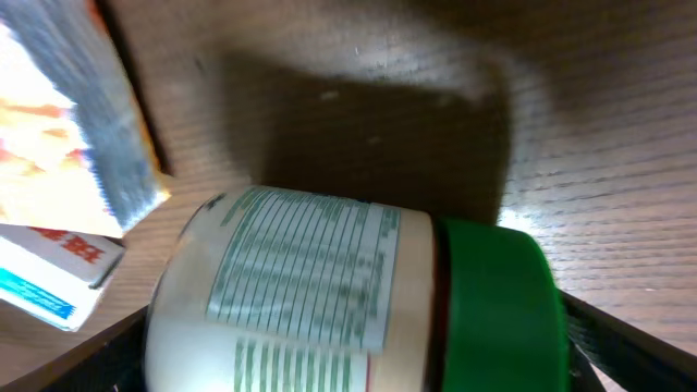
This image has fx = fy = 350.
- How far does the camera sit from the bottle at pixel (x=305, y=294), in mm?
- It's roughly 70 mm from the lens.
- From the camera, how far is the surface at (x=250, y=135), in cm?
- Somewhere near 11.2 cm.
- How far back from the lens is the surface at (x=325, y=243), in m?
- The depth is 0.078 m.
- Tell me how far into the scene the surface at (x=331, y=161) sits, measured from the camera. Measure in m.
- Looks like 0.111 m.
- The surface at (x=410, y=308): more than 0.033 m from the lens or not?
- yes
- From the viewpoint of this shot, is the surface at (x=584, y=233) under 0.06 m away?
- no
